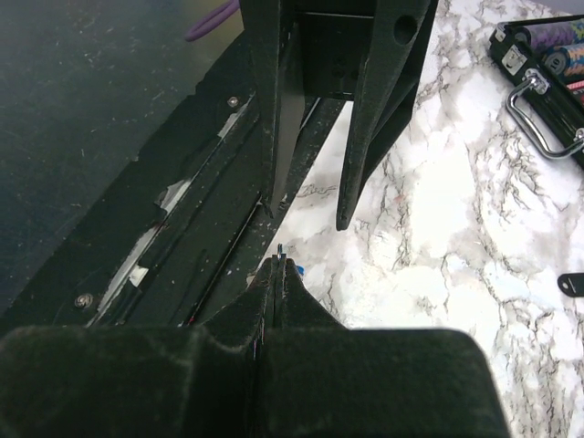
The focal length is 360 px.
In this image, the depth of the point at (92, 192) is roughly 31.6 cm.
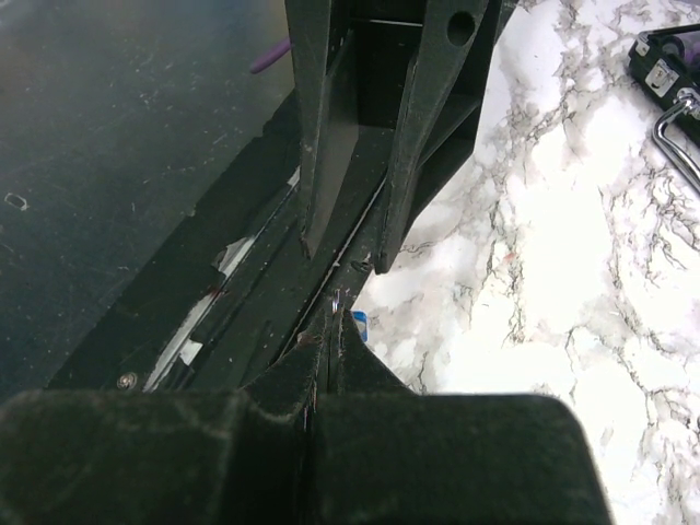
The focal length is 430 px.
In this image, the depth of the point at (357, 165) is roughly 37.9 cm.
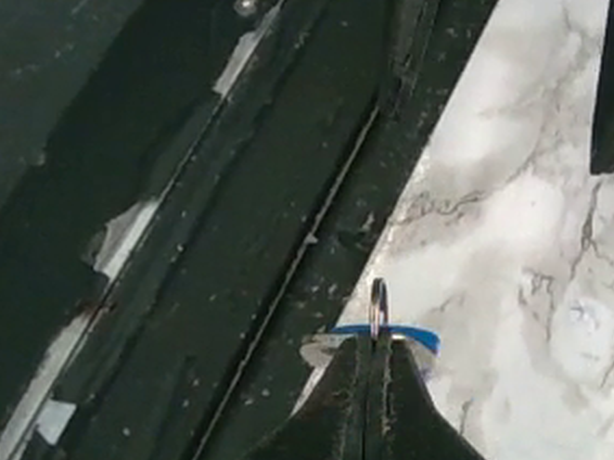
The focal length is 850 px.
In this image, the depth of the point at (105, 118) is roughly 39.5 cm.
